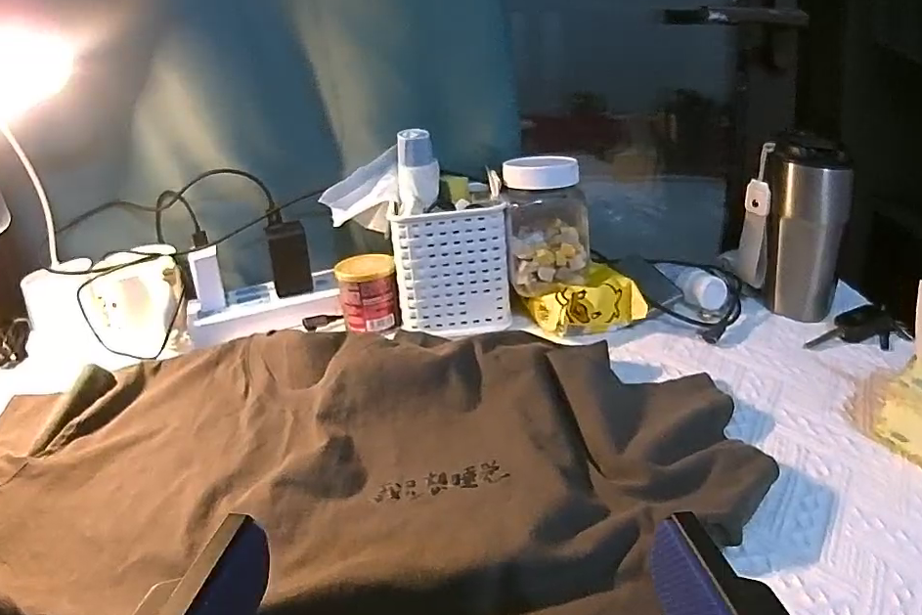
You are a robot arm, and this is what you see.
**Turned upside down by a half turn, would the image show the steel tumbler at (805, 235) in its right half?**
no

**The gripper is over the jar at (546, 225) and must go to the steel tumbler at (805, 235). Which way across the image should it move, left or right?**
right

